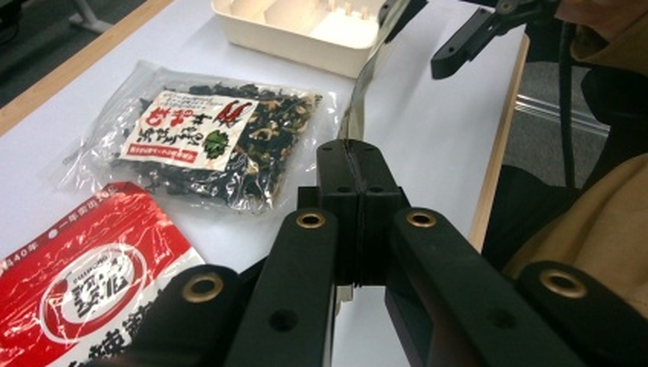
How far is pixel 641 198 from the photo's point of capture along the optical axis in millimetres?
265

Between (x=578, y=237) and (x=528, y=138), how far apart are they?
106.9cm

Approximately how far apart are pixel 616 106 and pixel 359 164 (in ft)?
1.278

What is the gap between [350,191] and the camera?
0.089 m

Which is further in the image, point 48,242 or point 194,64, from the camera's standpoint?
point 194,64

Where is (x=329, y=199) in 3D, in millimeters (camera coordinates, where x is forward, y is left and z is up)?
(88, -2, -4)

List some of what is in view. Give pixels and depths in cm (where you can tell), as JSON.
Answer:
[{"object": "red packet", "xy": [84, 276], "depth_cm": 27.4}, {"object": "white compartment tray", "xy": [306, 29]}]

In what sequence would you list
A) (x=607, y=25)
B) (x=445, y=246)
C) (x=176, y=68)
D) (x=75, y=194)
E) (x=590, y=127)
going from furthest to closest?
1. (x=590, y=127)
2. (x=176, y=68)
3. (x=75, y=194)
4. (x=607, y=25)
5. (x=445, y=246)

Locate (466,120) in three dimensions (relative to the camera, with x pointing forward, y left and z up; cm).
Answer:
(37.0, -16.2, 7.1)

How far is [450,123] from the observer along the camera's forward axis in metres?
0.368

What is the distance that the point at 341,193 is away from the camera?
0.088 meters

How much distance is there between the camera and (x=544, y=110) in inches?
49.57

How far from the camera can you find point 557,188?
1.351ft

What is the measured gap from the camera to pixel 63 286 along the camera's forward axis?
0.269m

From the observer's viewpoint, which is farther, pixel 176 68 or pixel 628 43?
pixel 176 68

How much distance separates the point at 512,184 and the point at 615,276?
0.202m

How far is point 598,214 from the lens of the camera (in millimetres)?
290

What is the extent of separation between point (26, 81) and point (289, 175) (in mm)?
1754
